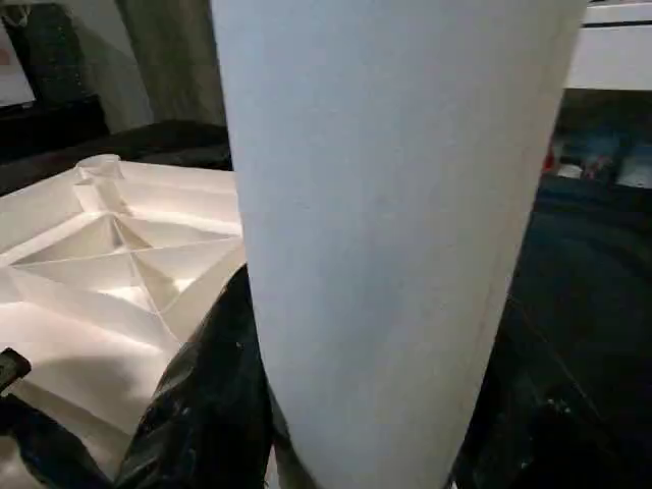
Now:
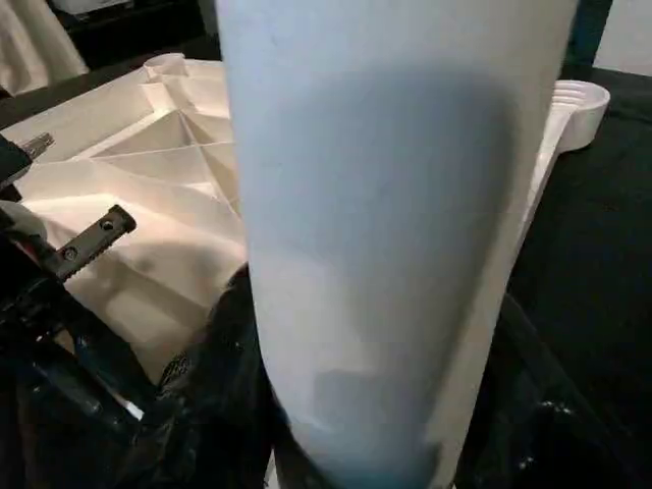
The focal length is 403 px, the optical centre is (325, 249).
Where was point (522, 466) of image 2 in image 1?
on the gripper
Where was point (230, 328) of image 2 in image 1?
on the gripper
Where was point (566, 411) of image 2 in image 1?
on the gripper
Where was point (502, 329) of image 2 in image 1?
on the gripper
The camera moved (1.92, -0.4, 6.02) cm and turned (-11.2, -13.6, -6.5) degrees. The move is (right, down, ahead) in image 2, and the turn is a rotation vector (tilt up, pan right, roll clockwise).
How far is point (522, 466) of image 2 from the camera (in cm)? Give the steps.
Same point in image 1: it moves with the camera, so can't triangulate
Estimated depth ≈ 6.2 cm
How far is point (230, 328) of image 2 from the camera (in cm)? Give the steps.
Same point in image 1: it moves with the camera, so can't triangulate
Estimated depth ≈ 7.2 cm
